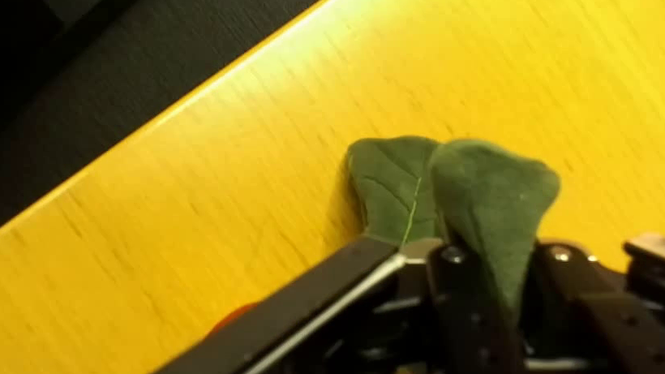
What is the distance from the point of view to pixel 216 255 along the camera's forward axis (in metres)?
0.254

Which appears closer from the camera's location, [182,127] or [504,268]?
[504,268]

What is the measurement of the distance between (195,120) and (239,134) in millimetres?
19

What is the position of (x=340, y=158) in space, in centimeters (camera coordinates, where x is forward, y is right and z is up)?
(26.5, 0.4, 1.3)

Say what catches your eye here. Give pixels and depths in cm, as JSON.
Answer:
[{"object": "leaf", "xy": [492, 191], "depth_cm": 14.0}]

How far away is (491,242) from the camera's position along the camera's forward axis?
0.443 ft

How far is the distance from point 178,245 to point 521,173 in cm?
15.9

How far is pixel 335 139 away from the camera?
26.6 cm

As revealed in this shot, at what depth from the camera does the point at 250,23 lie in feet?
3.435

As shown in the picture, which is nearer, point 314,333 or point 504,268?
point 314,333

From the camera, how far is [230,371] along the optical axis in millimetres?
93

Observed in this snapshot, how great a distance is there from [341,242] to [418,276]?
132 mm

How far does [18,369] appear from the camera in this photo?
0.240 meters

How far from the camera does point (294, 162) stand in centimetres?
26.2

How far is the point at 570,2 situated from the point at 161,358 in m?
0.250

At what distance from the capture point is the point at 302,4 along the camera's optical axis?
3.482 feet

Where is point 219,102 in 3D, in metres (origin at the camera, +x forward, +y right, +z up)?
(0.260, -0.049, 0.037)

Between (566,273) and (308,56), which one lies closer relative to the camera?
(566,273)
